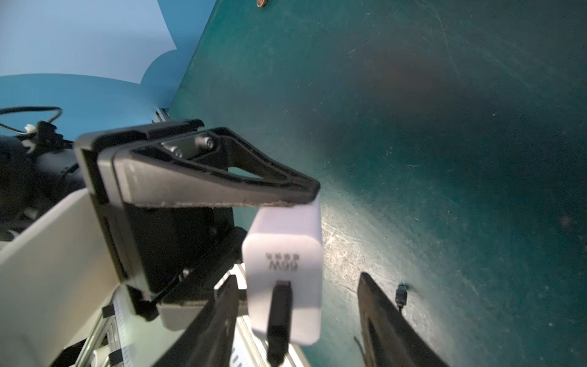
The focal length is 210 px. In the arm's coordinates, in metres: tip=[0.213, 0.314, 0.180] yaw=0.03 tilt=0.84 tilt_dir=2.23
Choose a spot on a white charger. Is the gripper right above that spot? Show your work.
White charger: pixel (282, 245)
Spot straight below the gripper: (294, 289)
Offset right in the picture ≈ 0.012 m (as if seen from straight overhead; perspective puts the point's pixel left of the landing spot)
Offset up in the picture ≈ 0.022 m
Picture right, in the arm's axes = (cos(yaw), sin(yaw)) = (cos(0.03), sin(0.03)) = (1.000, 0.030)
Picture up, in the arm's axes = (-sin(yaw), cos(yaw)) = (-0.030, 1.000)
Move = offset right × picture right + offset up × picture up = 0.012 × (1.000, 0.030) + 0.022 × (-0.030, 1.000) = (0.011, 0.022) m
Target = tip + move = (0.213, 0.314) + (0.011, 0.022) = (0.224, 0.336) m
Distance to move = √(0.011² + 0.022²) = 0.025 m
Lined up (within 0.02 m)? 0.025 ≥ 0.02, so no
